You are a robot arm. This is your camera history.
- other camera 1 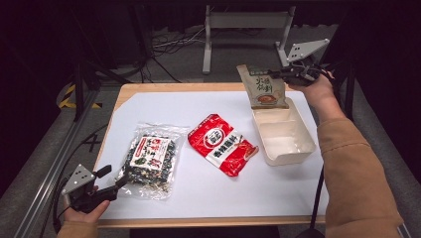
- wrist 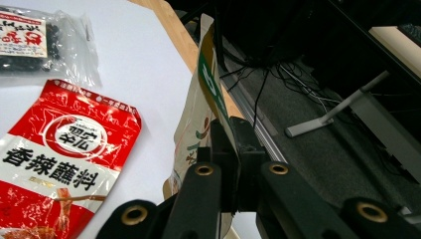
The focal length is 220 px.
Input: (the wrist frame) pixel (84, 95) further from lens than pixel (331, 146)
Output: No
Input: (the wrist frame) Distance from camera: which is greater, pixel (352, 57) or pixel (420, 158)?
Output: Pixel (352, 57)
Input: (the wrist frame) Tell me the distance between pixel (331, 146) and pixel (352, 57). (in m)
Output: 0.74 meters
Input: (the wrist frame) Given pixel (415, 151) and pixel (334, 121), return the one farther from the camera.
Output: Pixel (334, 121)
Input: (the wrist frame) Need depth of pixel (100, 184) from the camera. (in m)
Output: 0.29 meters
